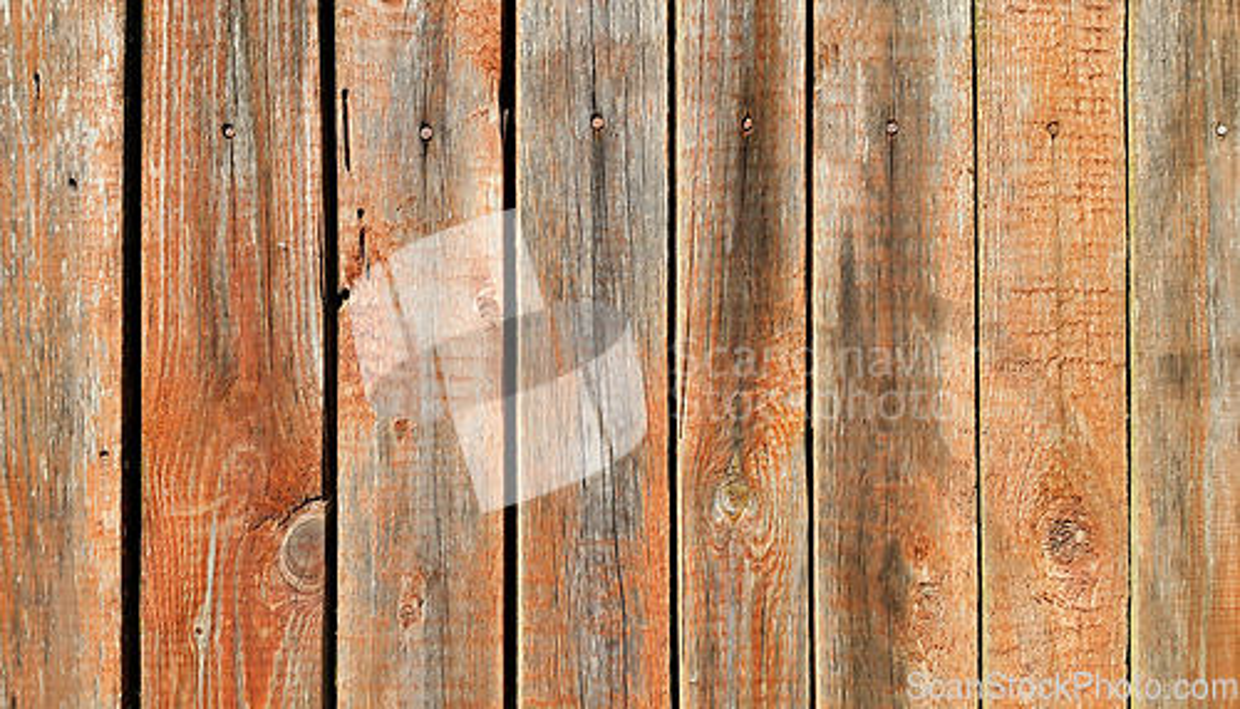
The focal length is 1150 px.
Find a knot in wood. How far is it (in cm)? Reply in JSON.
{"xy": [306, 551], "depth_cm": 67.7}
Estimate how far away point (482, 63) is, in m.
0.68
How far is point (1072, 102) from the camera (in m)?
0.69
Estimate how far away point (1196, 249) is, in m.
0.70
